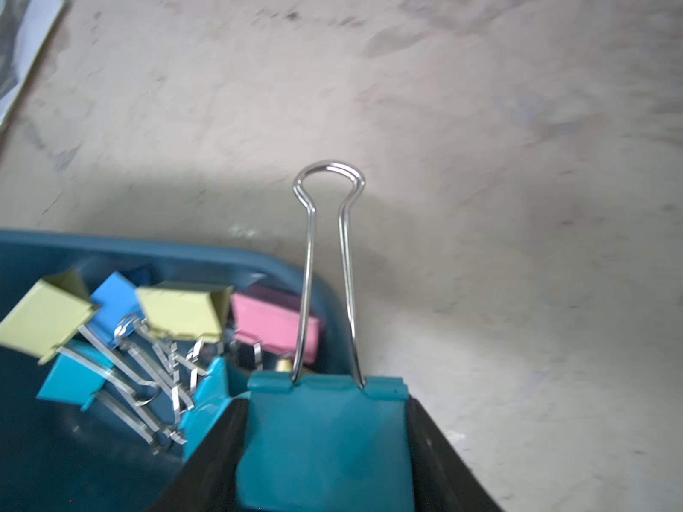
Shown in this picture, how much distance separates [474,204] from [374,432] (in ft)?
0.405

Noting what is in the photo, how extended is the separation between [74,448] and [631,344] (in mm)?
354

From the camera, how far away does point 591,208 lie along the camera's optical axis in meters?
0.150

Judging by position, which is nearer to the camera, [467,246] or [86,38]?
[467,246]

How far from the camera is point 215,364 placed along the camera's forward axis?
0.540 feet

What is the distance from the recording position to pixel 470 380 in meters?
0.164

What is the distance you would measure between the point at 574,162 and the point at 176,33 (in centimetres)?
25.0

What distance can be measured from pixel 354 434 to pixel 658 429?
170 mm

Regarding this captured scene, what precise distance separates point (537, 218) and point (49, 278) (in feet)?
0.906

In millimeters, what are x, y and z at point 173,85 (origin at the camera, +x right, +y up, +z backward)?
(-115, 109, -188)

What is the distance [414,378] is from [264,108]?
0.178 meters

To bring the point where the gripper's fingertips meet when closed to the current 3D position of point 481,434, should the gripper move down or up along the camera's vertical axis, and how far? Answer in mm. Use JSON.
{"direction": "down", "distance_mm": 42}

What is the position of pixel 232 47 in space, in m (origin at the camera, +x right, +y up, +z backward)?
(-0.070, 0.125, -0.179)

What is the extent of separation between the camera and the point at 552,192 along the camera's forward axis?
0.153 metres

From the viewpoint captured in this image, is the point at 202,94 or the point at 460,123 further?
the point at 202,94

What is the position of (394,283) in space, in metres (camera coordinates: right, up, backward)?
(0.030, -0.015, -0.169)

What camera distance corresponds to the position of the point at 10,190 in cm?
21.9

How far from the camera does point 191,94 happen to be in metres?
0.186

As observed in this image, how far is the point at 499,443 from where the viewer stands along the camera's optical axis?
0.163 m

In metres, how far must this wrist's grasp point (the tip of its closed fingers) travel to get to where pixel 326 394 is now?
0.015

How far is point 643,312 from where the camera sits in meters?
0.149

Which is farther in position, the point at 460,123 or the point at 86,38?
the point at 86,38

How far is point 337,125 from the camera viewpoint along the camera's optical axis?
170mm

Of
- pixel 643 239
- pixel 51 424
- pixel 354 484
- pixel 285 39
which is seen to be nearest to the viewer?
pixel 354 484

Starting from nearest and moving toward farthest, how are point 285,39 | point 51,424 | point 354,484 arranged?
point 354,484 < point 285,39 < point 51,424

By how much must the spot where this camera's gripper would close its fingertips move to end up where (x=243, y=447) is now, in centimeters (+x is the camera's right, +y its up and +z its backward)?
(-2.3, 0.0, 1.6)

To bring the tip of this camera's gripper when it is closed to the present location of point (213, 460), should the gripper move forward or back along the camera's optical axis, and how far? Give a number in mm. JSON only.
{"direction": "back", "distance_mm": 28}
